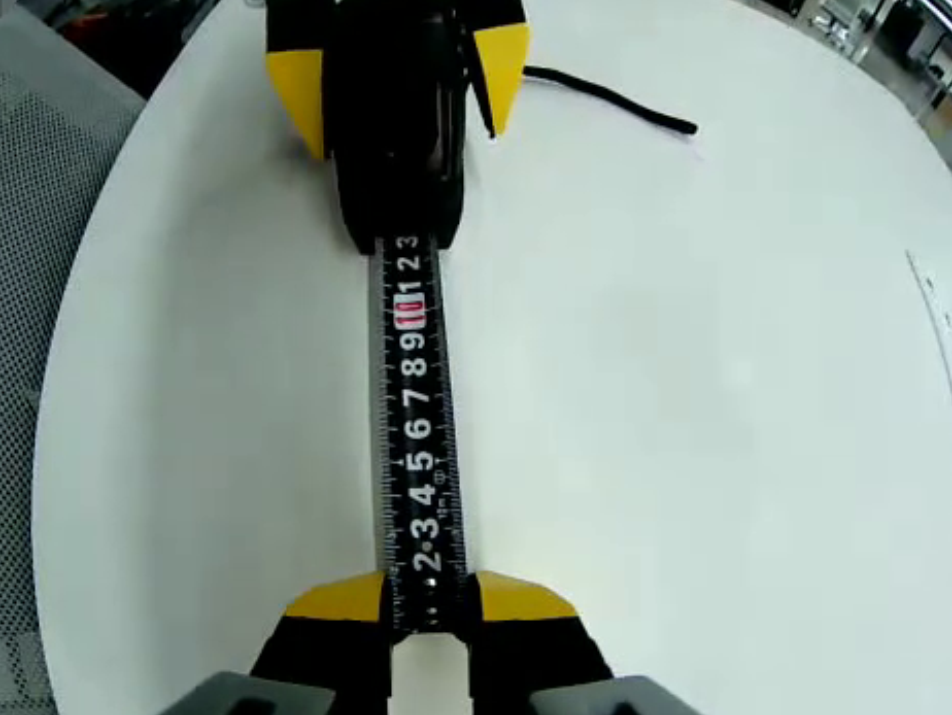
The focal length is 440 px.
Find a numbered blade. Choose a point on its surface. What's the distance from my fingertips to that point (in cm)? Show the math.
Where the fingertips would meet: pixel (447, 571), depth ≈ 12.5 cm
Numbered blade: pixel (419, 458), depth ≈ 12.6 cm
Forward = object depth − fingertip depth = 12.6 − 12.5 = 0.1 cm
Right of the fingertips ≈ -0.8 cm
Down from the fingertips ≈ -3.6 cm
Straight-line distance = √(forward² + right² + down²) = √(0.1² + (-0.8)² + (-3.6)²) = 3.7 cm
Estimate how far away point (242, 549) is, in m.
0.129
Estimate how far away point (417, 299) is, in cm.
14.2
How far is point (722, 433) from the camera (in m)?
0.140
